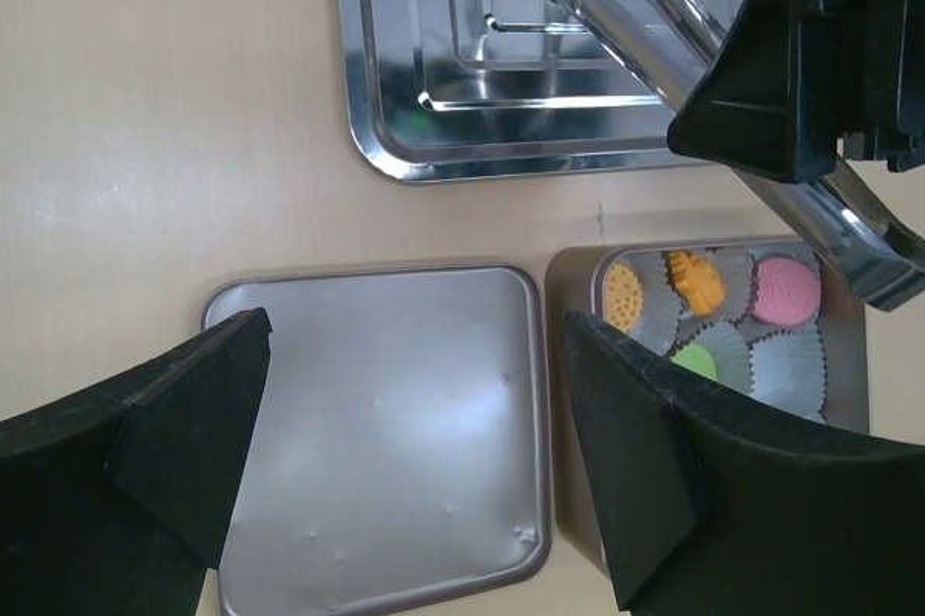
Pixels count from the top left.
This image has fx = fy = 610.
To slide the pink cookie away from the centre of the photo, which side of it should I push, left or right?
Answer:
left
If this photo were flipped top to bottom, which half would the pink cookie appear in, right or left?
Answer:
right
